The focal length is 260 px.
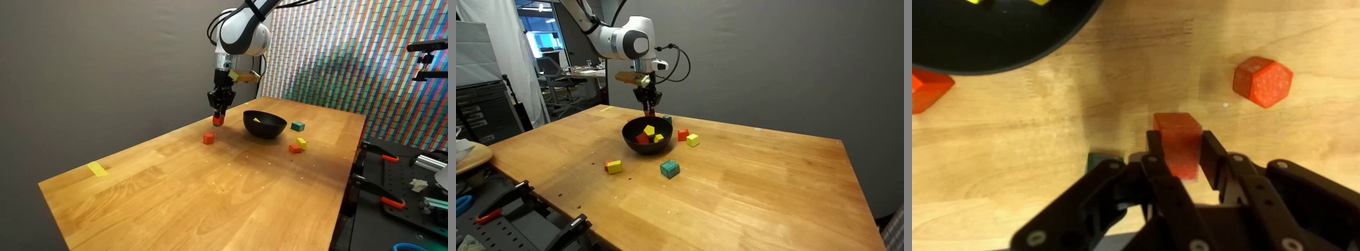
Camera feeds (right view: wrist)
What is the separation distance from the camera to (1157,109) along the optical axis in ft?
0.76

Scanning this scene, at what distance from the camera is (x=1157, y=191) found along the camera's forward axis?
9.3 cm

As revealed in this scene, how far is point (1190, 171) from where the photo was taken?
0.544ft

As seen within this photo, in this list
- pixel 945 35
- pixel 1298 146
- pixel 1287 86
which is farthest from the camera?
pixel 1298 146

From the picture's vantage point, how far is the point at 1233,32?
0.21m

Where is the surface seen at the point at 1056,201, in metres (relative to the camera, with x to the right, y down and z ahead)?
(-0.030, 0.028, 0.095)

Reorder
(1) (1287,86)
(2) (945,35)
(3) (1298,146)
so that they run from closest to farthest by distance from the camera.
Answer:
(2) (945,35)
(1) (1287,86)
(3) (1298,146)

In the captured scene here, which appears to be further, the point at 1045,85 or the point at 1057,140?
the point at 1057,140

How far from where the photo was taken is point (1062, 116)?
222 millimetres

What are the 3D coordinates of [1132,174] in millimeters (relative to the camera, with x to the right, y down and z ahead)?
(-2, 23, 121)

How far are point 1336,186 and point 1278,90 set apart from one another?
0.12 m

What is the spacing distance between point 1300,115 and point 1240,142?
0.209 ft

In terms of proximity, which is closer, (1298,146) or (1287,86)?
(1287,86)

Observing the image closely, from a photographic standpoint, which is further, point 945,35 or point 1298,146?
point 1298,146

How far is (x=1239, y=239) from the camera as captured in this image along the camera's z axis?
0.08 meters

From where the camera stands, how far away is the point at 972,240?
0.27 metres

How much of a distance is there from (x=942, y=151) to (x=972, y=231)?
94 millimetres

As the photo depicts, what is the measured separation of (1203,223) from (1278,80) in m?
0.17

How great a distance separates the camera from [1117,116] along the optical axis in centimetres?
22.8

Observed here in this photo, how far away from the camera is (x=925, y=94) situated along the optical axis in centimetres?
18.0

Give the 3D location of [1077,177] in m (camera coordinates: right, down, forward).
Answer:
(-0.058, 0.050, 0.250)

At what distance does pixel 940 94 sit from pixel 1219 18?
0.22 metres

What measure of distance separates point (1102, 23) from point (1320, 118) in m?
0.23
